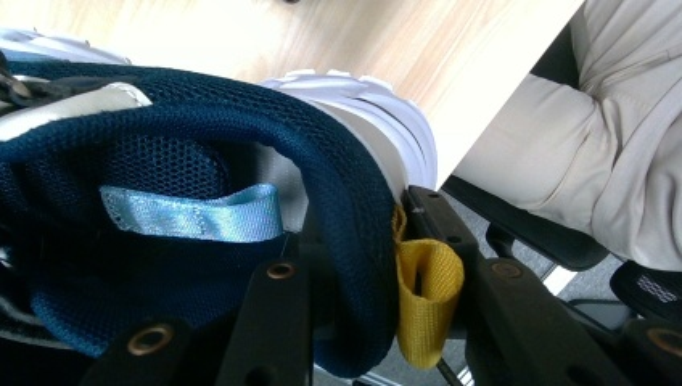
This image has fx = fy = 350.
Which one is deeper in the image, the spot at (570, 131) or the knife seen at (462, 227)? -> Not in frame.
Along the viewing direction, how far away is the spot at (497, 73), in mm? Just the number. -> 372
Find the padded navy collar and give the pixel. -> (354, 200)
